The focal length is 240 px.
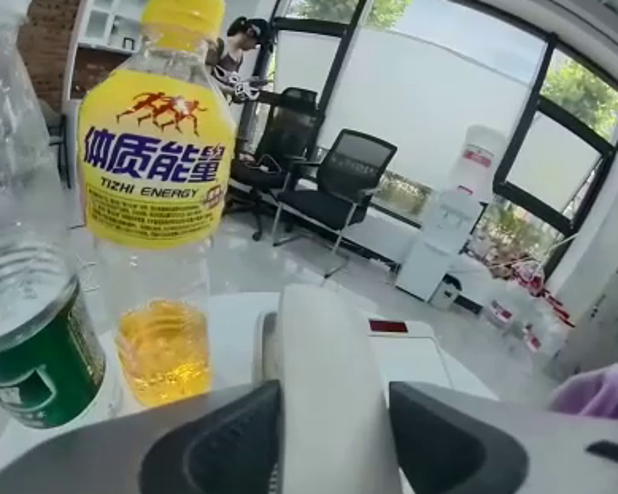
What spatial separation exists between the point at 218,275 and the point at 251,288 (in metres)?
0.216

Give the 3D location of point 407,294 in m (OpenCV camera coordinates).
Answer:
(0.783, 0.378, 1.778)

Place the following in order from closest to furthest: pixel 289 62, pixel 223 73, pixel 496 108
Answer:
pixel 223 73
pixel 496 108
pixel 289 62

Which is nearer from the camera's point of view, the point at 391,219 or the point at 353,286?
the point at 353,286

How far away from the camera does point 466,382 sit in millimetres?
237

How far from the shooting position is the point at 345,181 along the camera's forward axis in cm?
172.3

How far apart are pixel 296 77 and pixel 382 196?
1562 mm

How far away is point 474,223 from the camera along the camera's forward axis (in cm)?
142.2

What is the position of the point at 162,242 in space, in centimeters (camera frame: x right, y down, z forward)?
(-5.8, -0.2, 8.9)

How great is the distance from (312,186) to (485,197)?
1492 mm

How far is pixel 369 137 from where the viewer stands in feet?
5.590

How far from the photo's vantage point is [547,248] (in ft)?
5.314

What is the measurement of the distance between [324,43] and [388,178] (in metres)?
1.543

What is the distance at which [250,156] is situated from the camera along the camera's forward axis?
2587mm

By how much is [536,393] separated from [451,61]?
278.4cm

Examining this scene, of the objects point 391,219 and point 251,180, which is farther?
point 391,219

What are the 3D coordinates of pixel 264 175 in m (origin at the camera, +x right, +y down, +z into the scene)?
(-0.337, -0.539, 1.774)

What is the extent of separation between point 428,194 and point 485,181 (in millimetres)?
709

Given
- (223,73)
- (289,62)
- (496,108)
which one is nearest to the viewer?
(223,73)

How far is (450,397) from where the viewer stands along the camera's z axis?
0.222 feet

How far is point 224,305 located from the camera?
0.876ft

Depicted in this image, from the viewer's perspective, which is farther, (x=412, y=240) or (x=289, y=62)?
(x=289, y=62)

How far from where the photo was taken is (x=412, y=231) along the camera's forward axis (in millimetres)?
1915
